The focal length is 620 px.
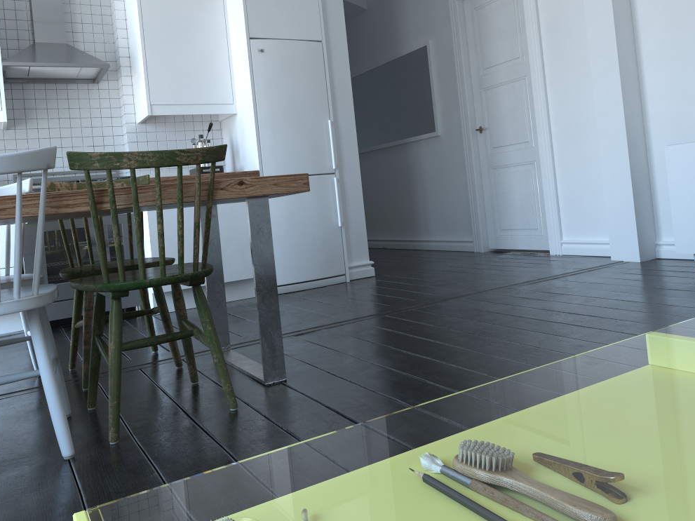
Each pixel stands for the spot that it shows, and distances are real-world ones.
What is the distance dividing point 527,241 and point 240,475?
15.4ft

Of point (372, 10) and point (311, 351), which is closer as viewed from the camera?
point (311, 351)

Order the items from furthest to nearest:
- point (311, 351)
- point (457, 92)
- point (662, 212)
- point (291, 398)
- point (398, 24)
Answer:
point (398, 24) → point (457, 92) → point (662, 212) → point (311, 351) → point (291, 398)

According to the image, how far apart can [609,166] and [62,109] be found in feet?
12.8

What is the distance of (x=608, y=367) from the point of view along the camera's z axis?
267 inches

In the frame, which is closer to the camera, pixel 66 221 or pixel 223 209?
pixel 66 221

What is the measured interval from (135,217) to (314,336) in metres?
1.31

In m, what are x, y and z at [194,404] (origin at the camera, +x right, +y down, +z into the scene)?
(-0.50, 0.47, 2.08)

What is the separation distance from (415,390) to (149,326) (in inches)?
56.2

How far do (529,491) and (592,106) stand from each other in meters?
6.30

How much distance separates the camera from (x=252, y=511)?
29.1 feet

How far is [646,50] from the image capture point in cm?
401

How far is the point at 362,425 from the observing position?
7625mm

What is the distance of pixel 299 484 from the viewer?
26.9 ft

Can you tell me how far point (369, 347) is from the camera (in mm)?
2601

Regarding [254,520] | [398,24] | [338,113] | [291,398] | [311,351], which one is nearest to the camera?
[291,398]

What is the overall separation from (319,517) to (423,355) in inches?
294

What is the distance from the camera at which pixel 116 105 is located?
4572 millimetres

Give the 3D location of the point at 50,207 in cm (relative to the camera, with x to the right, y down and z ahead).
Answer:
(-82, -15, 171)

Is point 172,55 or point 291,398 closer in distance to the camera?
point 291,398

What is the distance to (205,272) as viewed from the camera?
1932 millimetres

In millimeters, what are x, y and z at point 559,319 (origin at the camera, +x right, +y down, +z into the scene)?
(923, 254, 2733)

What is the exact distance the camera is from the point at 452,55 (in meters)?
5.68
